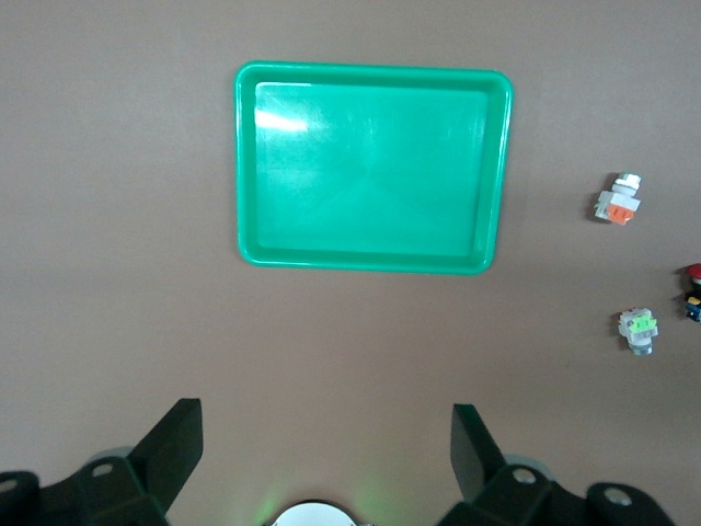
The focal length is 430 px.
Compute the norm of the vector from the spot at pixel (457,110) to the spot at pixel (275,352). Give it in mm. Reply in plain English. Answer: Between the spot at pixel (457,110) and the spot at pixel (275,352), the distance is 416 mm.
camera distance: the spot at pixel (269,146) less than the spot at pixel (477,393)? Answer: Yes.
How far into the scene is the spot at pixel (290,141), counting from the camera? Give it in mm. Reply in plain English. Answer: The estimated depth of the spot at pixel (290,141) from the camera is 546 mm.
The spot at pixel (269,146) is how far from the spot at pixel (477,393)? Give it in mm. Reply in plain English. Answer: distance from the spot at pixel (477,393) to the spot at pixel (269,146) is roughly 465 mm
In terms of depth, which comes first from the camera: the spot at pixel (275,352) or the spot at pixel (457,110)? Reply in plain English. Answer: Between the spot at pixel (275,352) and the spot at pixel (457,110), the one closer to the camera is the spot at pixel (457,110).
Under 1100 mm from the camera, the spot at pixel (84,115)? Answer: Yes.
